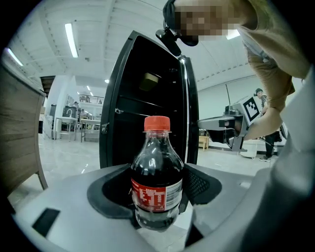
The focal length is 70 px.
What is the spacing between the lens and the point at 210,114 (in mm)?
2913

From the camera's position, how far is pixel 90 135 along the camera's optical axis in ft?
7.168

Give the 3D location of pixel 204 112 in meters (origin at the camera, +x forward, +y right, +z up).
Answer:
(3.133, 2.129, 0.669)

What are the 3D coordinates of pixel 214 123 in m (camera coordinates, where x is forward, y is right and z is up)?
(0.166, 0.145, 0.009)

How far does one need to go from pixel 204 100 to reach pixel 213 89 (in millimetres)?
647

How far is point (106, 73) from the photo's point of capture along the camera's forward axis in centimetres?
250.5

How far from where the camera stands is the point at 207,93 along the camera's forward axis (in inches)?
114.73

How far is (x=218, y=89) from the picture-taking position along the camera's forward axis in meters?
2.504

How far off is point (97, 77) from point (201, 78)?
4698 millimetres

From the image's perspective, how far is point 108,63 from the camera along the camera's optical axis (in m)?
2.017

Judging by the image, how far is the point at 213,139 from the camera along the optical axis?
0.210 metres

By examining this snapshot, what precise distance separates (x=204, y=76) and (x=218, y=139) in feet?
12.263

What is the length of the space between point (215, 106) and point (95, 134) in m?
4.956

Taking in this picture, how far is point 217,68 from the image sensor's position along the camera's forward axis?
193.6 cm
